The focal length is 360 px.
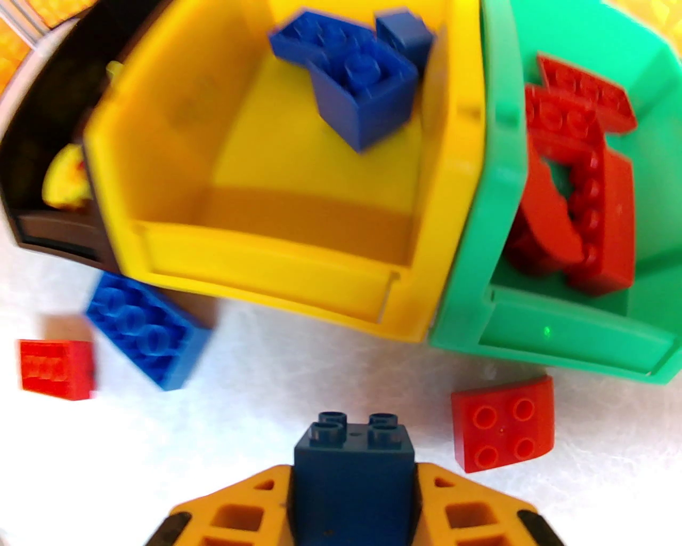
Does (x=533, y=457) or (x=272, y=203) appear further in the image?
(x=272, y=203)

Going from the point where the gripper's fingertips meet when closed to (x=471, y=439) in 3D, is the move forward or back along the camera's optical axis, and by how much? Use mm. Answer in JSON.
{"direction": "forward", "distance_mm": 30}

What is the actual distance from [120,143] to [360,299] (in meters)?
0.10

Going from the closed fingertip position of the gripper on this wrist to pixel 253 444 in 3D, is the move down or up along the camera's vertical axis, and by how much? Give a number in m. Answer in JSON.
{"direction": "down", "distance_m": 0.019}

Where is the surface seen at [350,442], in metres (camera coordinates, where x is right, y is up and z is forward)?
(0.002, -0.039, 0.088)

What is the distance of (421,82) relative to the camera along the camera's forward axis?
155 mm

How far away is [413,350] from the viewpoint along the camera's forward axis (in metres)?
0.15

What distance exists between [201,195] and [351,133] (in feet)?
0.25

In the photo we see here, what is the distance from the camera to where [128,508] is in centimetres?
14.4

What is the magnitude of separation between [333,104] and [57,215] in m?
0.14

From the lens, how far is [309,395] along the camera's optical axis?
0.15 m

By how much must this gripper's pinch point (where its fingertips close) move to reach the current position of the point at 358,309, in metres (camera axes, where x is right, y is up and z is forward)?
(0.003, 0.043, 0.024)

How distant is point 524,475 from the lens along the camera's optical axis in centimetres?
13.2

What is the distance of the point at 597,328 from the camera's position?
0.10 metres

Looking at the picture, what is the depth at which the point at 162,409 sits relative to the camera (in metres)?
0.15

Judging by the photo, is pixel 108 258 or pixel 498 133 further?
pixel 108 258

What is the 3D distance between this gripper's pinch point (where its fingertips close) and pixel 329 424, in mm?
15

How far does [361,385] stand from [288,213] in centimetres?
8.1

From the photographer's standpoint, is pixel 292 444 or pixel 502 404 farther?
pixel 292 444

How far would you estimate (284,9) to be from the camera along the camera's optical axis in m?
0.15

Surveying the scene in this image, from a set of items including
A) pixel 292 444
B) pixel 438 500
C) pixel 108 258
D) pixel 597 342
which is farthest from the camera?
pixel 292 444

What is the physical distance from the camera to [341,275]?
0.11m

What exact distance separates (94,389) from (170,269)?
0.10m

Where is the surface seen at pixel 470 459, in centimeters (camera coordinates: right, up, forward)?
(4.8, -6.3, 11.8)

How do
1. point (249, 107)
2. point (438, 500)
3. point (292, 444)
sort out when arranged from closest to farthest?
point (438, 500) < point (292, 444) < point (249, 107)

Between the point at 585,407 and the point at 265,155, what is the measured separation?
0.20m

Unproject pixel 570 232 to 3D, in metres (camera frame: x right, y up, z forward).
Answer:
(0.085, 0.022, 0.112)
